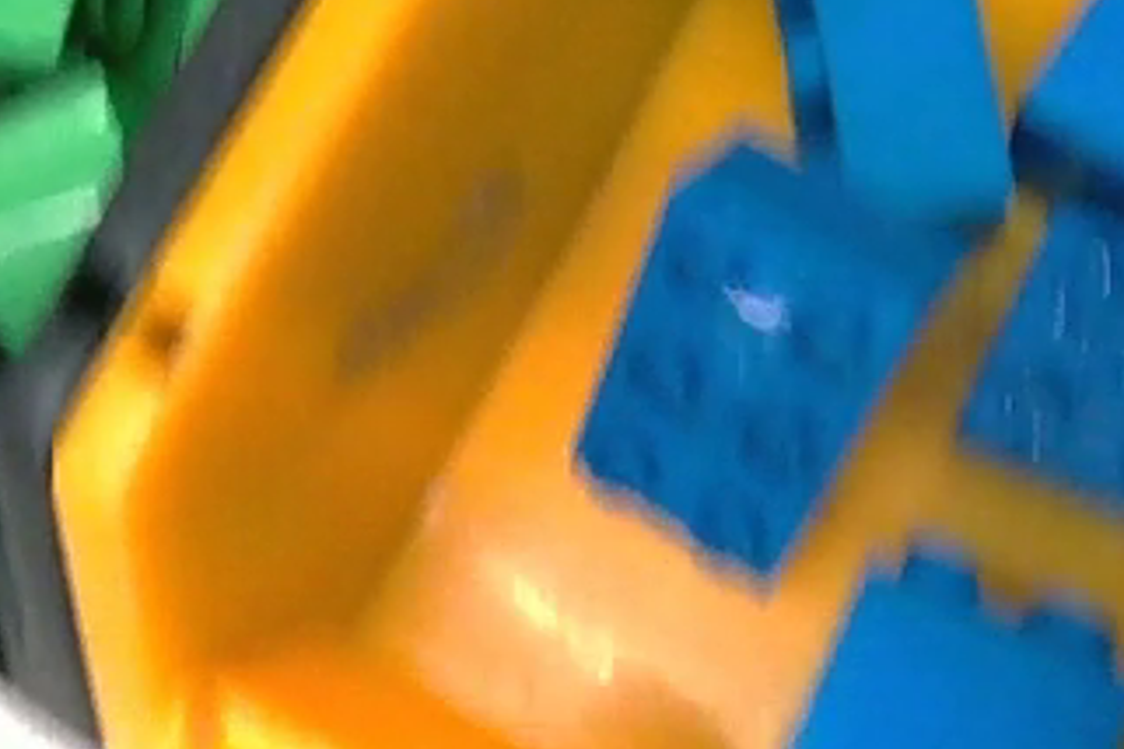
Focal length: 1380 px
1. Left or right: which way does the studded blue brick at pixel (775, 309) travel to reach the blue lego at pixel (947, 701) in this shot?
right
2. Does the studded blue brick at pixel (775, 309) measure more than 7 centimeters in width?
No
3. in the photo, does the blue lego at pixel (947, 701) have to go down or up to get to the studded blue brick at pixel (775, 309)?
up
